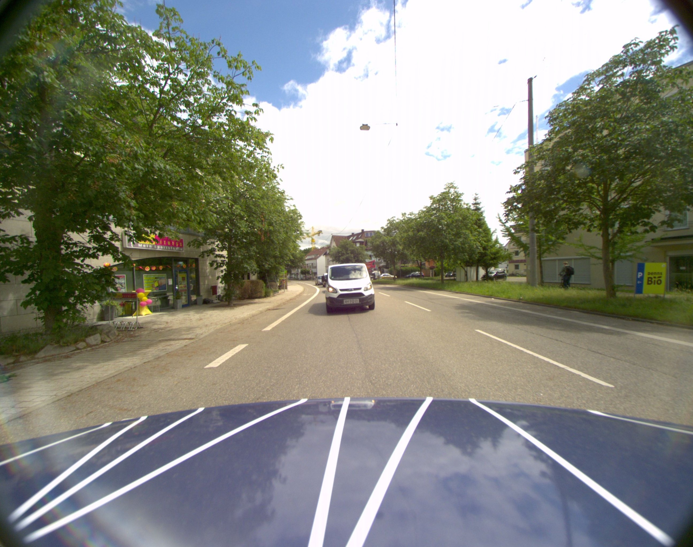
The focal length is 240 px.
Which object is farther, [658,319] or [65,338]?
[658,319]

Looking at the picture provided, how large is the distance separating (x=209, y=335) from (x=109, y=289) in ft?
9.86

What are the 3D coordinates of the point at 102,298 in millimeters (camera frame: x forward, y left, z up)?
(6798, 6849, -616)

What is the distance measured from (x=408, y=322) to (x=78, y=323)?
8958 millimetres

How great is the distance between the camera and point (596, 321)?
7.56 m

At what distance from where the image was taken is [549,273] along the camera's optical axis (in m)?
20.6

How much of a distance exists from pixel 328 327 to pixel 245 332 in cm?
281

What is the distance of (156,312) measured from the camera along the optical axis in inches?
482

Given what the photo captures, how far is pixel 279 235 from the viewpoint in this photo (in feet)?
54.7

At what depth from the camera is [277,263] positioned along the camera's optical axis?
2193cm

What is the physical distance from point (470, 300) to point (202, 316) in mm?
13848

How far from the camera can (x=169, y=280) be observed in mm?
15403

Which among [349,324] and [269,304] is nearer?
[349,324]

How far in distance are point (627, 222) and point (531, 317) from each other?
12.9 ft

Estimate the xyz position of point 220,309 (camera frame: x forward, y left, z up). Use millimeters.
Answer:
(13867, 7245, -1872)

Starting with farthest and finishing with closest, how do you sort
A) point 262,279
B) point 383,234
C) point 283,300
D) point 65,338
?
point 383,234 → point 262,279 → point 283,300 → point 65,338

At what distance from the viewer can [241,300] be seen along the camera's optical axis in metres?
17.4

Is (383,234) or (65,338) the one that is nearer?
(65,338)

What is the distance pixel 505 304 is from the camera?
1168 centimetres

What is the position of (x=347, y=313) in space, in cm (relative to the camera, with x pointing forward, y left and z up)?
(993, 0, -154)

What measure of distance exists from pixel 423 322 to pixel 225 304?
516 inches

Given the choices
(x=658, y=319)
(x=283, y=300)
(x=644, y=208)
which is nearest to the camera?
(x=658, y=319)

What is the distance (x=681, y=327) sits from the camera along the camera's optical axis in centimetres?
608
